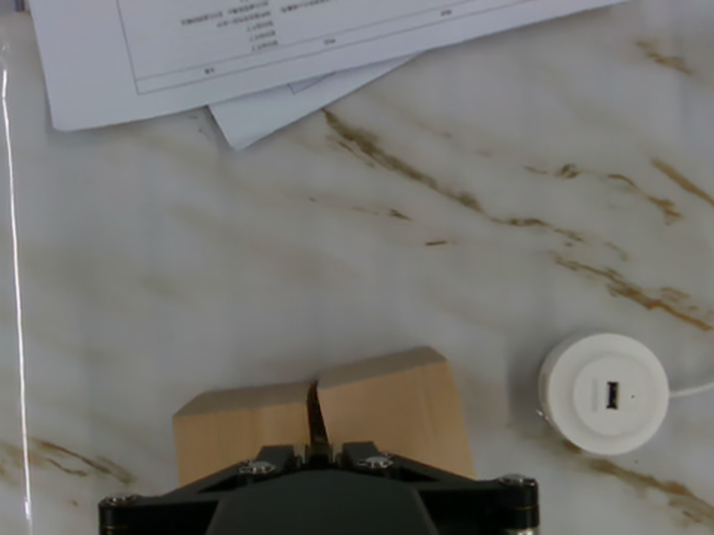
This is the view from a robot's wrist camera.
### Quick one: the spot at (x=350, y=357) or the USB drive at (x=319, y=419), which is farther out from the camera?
spot at (x=350, y=357)

